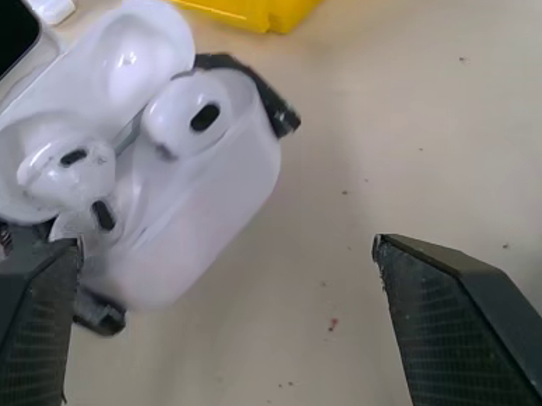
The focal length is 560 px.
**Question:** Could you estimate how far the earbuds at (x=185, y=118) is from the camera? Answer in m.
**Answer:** Approximately 0.144 meters.

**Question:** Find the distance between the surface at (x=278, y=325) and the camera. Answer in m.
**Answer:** That's 0.237 meters.

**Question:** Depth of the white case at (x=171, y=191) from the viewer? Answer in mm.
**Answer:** Estimated at 144 millimeters.

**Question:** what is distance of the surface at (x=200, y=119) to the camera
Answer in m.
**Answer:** That's 0.145 meters.

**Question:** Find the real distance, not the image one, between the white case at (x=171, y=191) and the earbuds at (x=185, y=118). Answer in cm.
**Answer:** That's roughly 1.9 centimeters.

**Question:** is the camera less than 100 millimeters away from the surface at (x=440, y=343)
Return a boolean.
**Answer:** true

